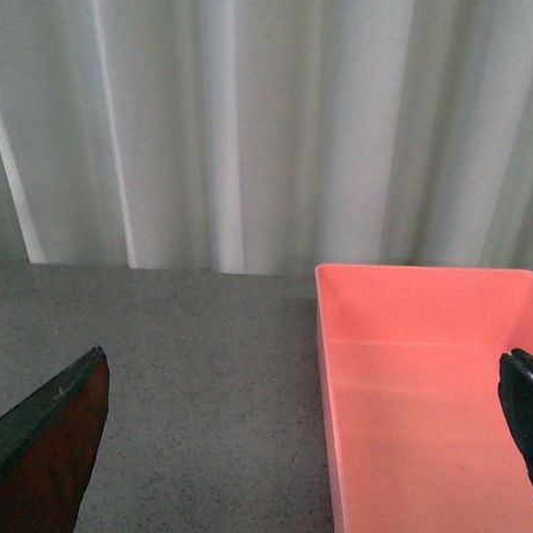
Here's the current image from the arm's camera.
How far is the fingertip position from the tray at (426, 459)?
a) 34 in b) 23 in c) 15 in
c)
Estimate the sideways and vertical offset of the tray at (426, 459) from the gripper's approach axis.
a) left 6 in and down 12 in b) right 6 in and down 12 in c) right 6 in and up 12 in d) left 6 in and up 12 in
b)
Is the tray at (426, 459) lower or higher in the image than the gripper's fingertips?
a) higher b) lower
b)
